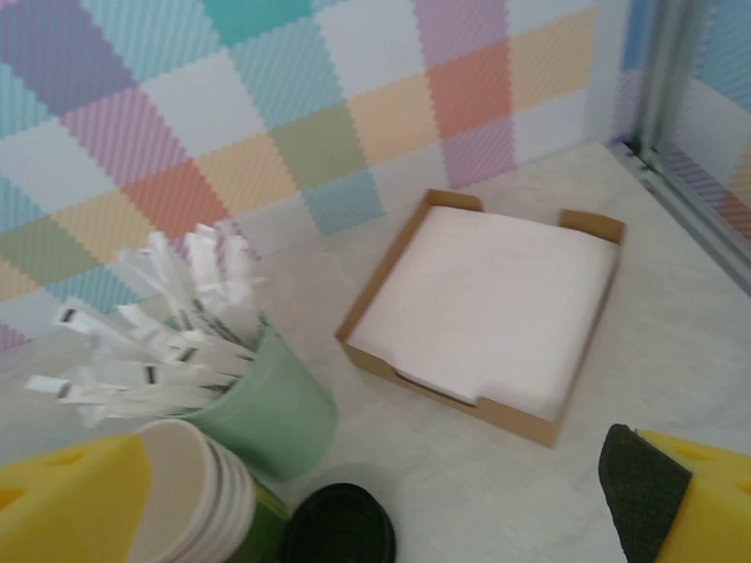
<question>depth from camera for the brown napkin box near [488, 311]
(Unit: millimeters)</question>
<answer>about 422mm</answer>
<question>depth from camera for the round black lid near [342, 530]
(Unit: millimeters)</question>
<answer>about 360mm</answer>
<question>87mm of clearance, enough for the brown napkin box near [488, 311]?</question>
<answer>nope</answer>
